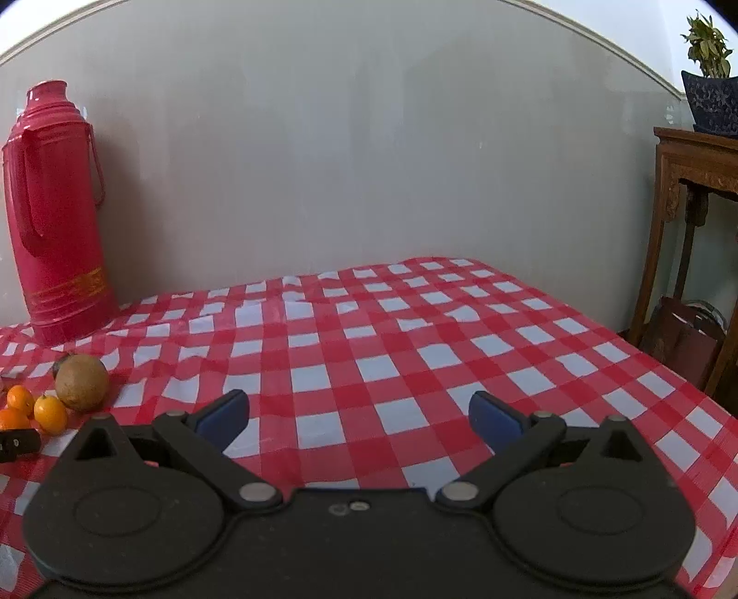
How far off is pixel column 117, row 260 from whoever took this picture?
44.5 cm
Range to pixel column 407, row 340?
32.0 cm
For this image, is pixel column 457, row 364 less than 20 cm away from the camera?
no
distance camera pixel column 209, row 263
48.9 cm
